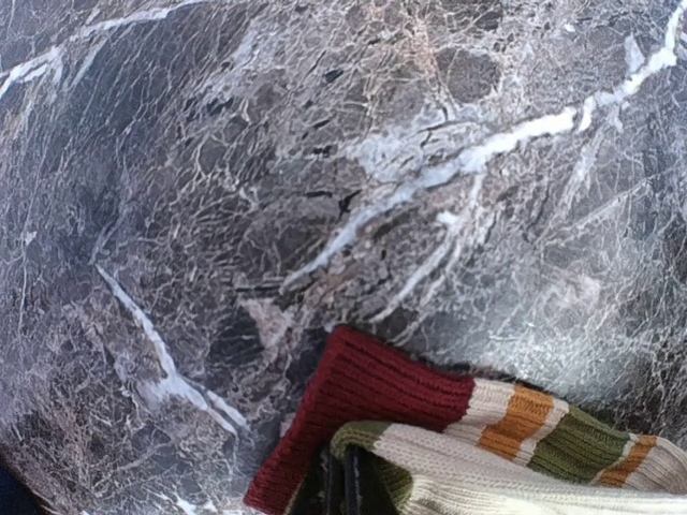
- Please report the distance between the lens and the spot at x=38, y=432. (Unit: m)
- 0.122 metres
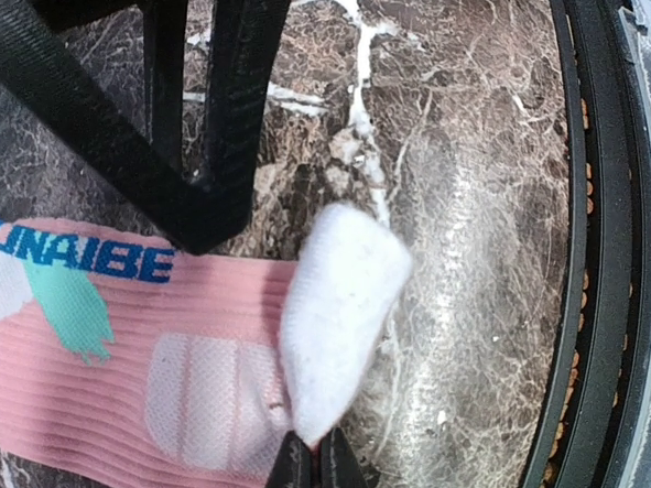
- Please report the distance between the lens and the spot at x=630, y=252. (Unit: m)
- 0.134 metres
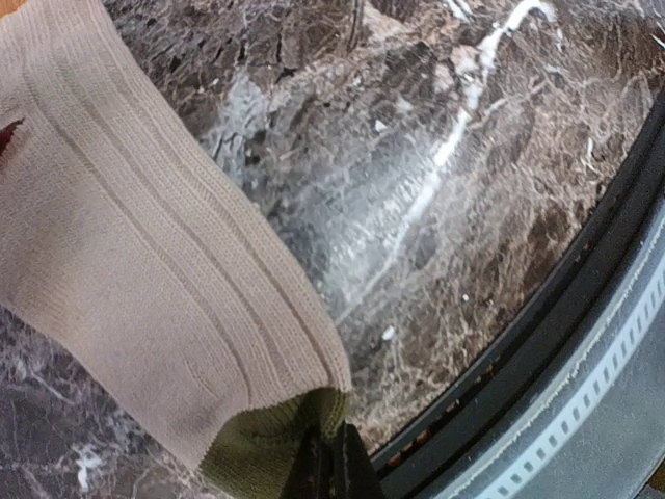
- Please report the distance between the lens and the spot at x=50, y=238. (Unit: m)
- 0.084 metres
